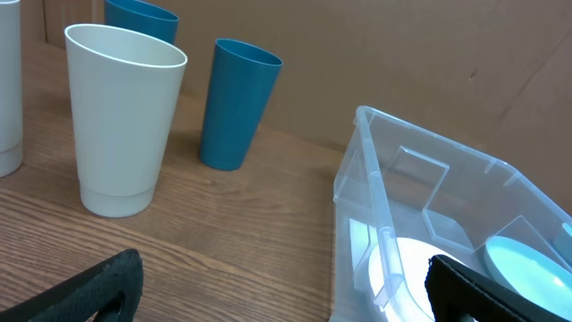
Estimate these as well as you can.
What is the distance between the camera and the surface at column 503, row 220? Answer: The camera sees the surface at column 503, row 220 at a depth of 454 mm.
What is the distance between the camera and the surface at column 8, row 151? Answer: The camera sees the surface at column 8, row 151 at a depth of 278 mm.
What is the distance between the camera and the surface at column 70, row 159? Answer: The camera sees the surface at column 70, row 159 at a depth of 336 mm.
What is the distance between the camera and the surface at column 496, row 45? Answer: The camera sees the surface at column 496, row 45 at a depth of 505 mm.
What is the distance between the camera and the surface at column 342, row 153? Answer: The camera sees the surface at column 342, row 153 at a depth of 626 mm.
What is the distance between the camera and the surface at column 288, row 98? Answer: The camera sees the surface at column 288, row 98 at a depth of 587 mm.
